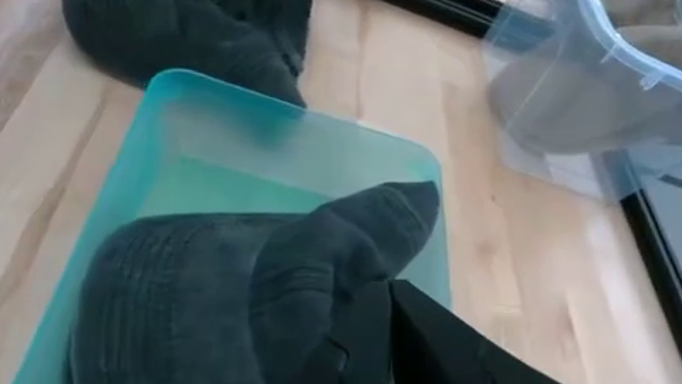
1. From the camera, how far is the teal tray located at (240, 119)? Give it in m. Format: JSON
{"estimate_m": 0.301}
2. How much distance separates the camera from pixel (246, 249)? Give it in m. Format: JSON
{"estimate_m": 0.227}
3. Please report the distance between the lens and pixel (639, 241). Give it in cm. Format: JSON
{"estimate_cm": 45.2}
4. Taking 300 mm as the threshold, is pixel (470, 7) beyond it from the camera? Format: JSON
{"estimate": true}
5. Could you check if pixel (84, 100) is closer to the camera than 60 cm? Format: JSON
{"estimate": true}
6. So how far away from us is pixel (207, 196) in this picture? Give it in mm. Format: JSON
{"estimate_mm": 306}
